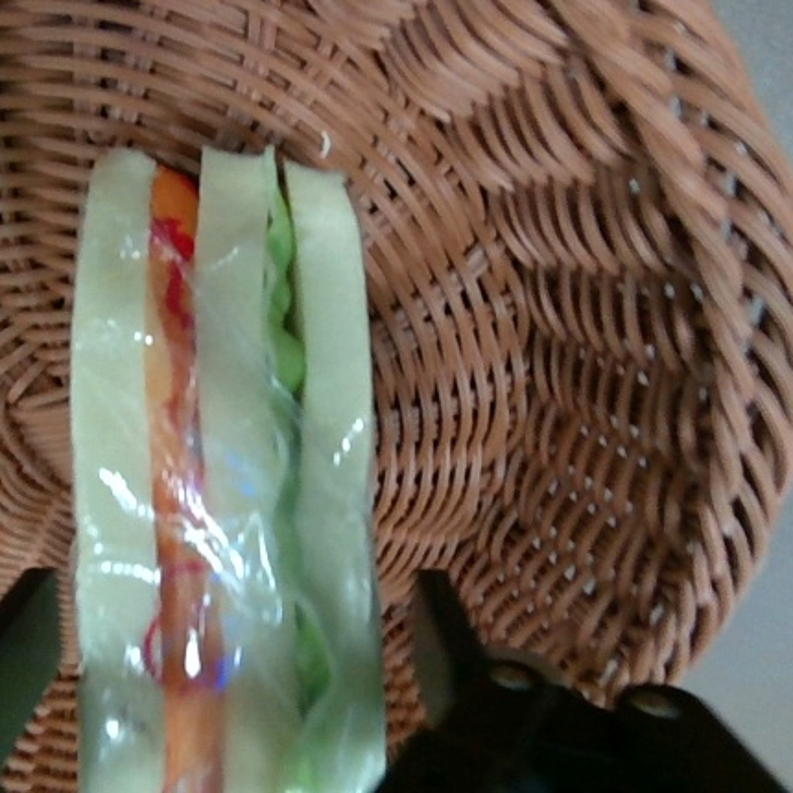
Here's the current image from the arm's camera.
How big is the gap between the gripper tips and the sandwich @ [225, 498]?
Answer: approx. 5.9 cm
